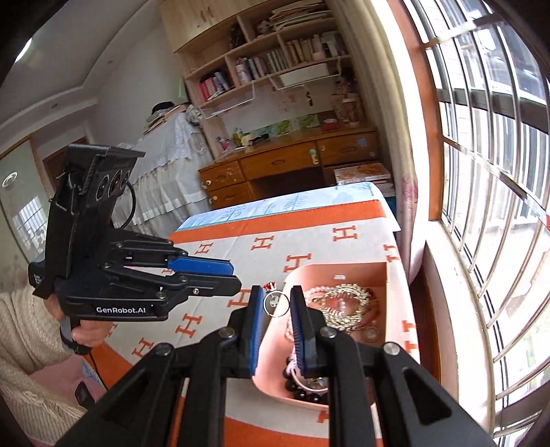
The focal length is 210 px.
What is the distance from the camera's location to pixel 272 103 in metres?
1.44

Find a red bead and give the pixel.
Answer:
(269, 285)

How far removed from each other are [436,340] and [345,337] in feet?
2.79

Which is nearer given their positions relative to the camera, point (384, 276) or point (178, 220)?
point (384, 276)

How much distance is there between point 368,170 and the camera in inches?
33.79

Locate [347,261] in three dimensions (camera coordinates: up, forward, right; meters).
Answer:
(-0.040, 0.328, 0.116)

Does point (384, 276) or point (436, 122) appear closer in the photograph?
point (384, 276)

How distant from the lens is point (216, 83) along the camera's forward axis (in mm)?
1289

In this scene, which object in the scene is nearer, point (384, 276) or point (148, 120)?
point (384, 276)

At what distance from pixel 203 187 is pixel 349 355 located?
1636 mm

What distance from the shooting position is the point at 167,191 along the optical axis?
144.9 cm

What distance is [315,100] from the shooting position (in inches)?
52.29

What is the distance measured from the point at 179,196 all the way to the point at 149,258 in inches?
57.20

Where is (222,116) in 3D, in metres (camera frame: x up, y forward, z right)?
(1.059, 1.589, -0.471)

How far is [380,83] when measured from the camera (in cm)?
49.7

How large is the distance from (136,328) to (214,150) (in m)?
1.52

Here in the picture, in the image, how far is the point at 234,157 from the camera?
1.25m

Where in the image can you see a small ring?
[275, 302]

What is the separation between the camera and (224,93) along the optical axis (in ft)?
3.96
